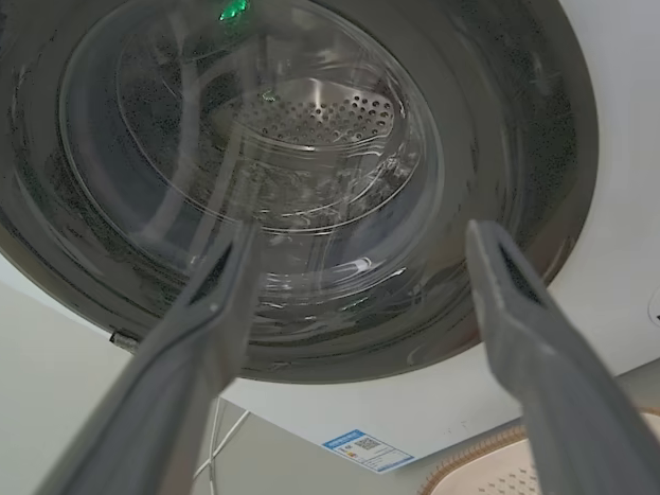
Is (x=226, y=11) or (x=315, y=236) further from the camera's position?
(x=315, y=236)

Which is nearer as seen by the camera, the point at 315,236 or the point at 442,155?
the point at 442,155

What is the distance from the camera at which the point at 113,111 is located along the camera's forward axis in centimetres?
43.2

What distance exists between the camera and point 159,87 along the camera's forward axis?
42.4cm

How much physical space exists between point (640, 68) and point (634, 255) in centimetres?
18.6

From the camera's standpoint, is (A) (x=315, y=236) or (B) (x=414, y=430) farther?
(B) (x=414, y=430)

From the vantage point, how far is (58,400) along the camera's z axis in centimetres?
119.4

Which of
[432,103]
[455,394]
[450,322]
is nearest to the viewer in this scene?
[432,103]

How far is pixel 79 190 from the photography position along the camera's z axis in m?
0.46

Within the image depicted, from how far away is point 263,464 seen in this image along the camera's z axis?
1.14 meters

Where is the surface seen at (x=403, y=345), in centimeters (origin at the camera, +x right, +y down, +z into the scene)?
(7.0, 9.3, 51.2)

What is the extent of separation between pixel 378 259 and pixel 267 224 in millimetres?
119

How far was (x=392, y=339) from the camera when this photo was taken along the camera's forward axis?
511 mm

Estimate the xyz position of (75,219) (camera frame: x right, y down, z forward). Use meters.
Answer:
(-0.227, -0.025, 0.476)

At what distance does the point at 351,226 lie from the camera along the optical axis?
0.50 m

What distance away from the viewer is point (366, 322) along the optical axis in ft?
1.68

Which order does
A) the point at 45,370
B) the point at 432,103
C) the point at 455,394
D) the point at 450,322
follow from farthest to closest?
1. the point at 45,370
2. the point at 455,394
3. the point at 450,322
4. the point at 432,103

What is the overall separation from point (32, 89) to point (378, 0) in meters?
0.27

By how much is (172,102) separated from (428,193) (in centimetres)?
22.8

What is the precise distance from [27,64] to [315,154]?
0.23 m

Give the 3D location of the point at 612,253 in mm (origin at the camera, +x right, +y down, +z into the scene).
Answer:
(252, 6, 456)

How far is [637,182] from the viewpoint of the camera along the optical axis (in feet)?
1.32

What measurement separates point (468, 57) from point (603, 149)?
14.7 cm
